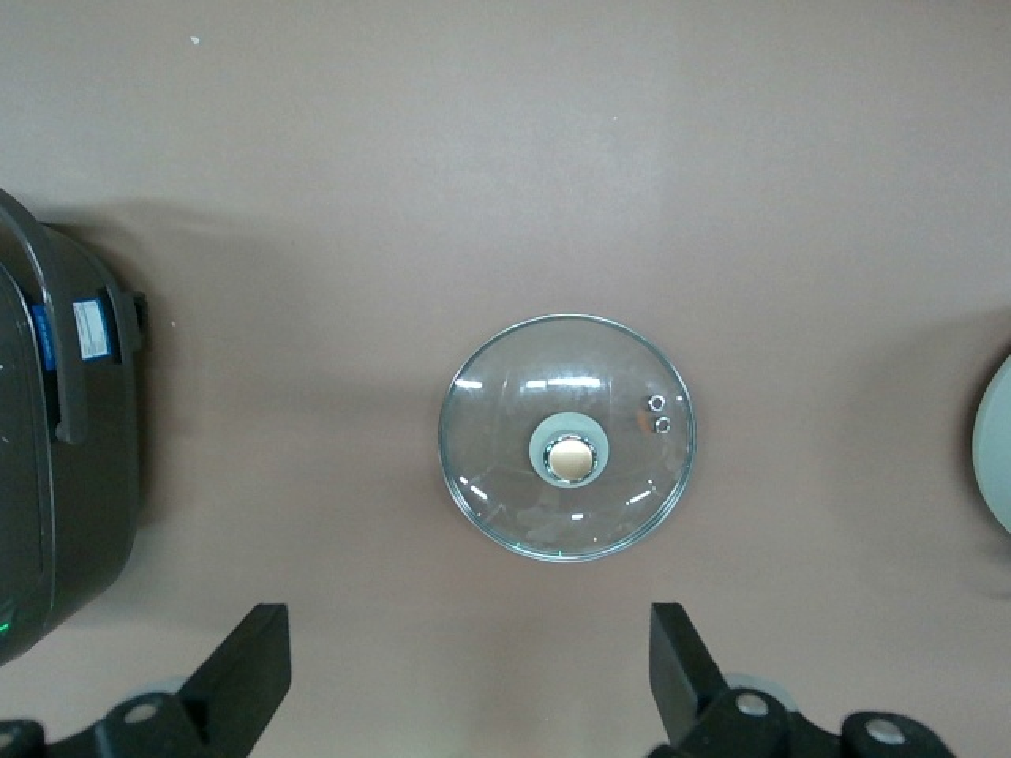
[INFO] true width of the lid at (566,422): 23.7 cm.
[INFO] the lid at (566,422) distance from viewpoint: 56.4 cm.
